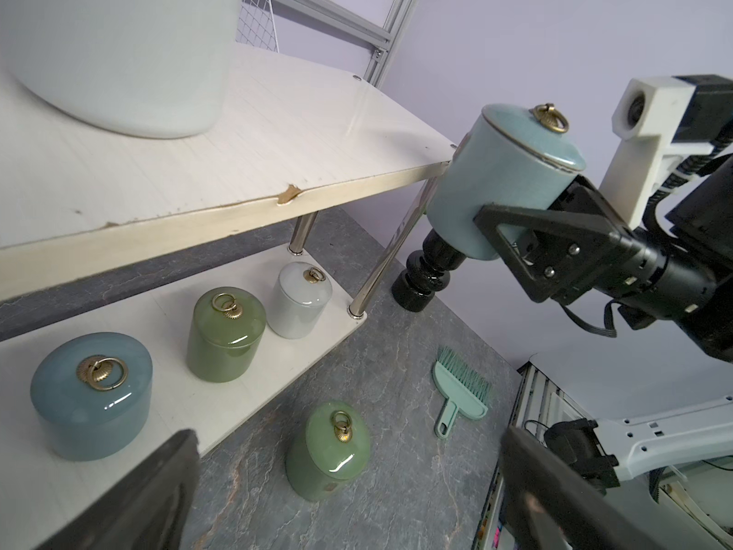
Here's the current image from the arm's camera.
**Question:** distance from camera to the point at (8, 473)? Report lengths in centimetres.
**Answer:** 22.0 cm.

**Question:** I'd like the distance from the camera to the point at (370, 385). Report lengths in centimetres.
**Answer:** 52.5 cm.

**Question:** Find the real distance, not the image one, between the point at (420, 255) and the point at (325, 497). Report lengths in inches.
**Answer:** 17.8 in.

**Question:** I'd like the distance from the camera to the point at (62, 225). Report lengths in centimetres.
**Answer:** 7.4 cm.

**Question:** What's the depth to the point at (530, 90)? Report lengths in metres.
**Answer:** 0.650 m.

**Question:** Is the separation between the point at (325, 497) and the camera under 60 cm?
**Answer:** Yes.

